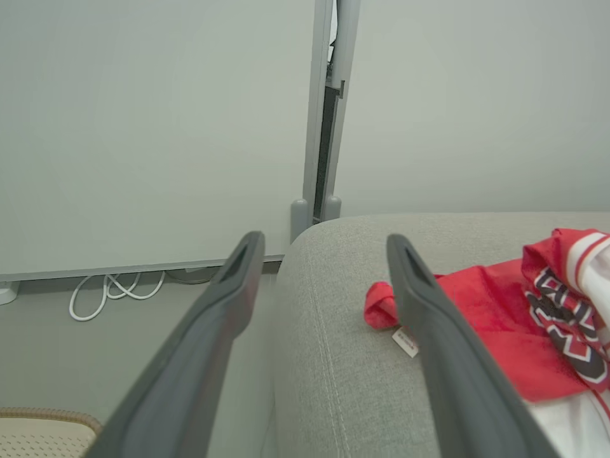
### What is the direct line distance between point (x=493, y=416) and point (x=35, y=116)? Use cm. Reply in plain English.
Just about 71.7 cm.

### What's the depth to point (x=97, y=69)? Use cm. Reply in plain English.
About 51.2 cm from the camera.

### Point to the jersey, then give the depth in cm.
(x=497, y=318), 25.4 cm

